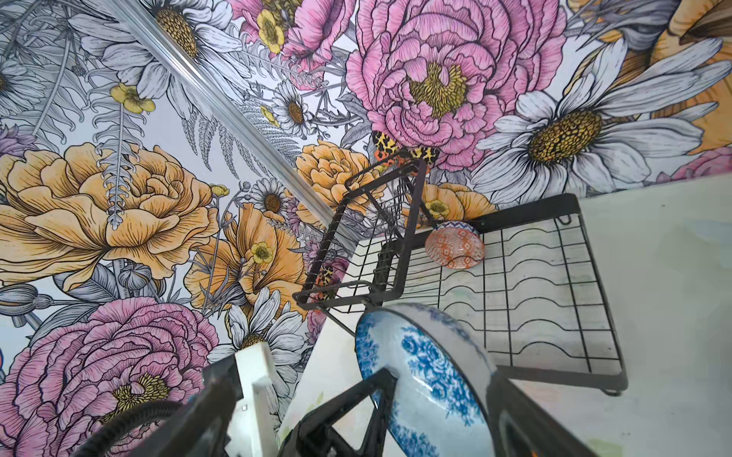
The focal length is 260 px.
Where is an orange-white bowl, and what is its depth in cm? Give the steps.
Position in the image: (454, 245)
Edge pixels: (435, 229), (476, 264)
Apparent size = sqrt((476 - 435)^2 + (264 - 229)^2) = 54 px
Real size: about 11.1 cm
Depth = focal length * real size / apparent size = 260 * 11.1 / 54 = 53.4 cm
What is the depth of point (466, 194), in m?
0.616
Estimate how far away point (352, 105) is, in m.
0.553
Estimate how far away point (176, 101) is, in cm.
60.5
